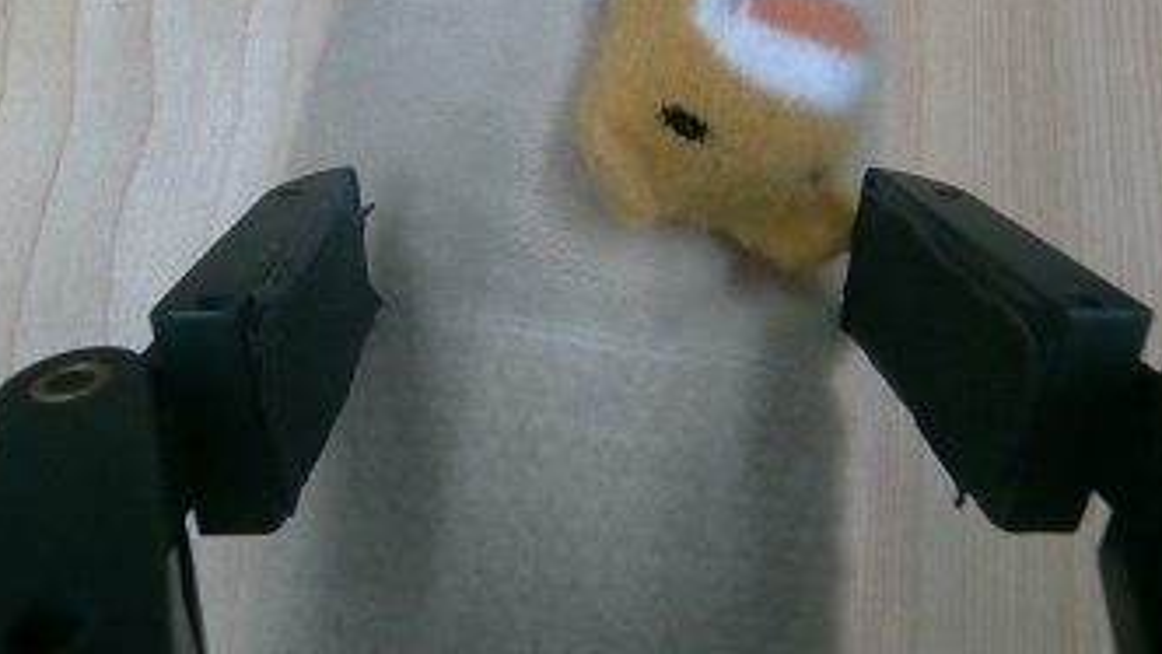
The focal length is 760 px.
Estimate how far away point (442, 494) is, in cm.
9.7
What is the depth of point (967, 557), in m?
0.129
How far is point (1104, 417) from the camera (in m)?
0.070
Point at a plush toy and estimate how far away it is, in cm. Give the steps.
Pixel: (729, 71)
Edges: (604, 25), (869, 48)
Apparent size = sqrt((869 - 604)**2 + (48 - 25)**2) = 266 px
Physical size ~ 3.1 cm
Distance from the camera = focal length * physical size / apparent size = 760 * 3.1 / 266 = 8.9 cm
